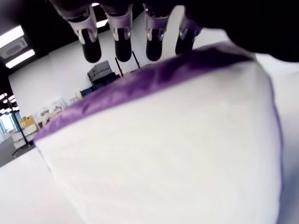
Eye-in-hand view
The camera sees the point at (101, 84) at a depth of 4248 mm.
